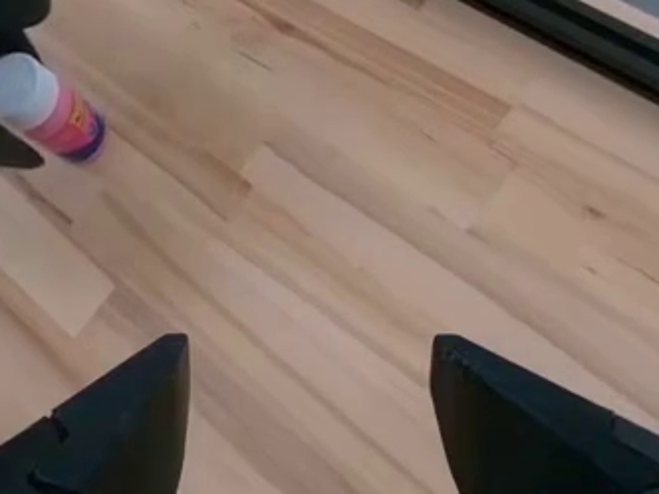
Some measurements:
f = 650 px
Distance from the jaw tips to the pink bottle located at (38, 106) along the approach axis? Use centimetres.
26.6

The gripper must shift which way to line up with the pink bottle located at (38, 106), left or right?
left

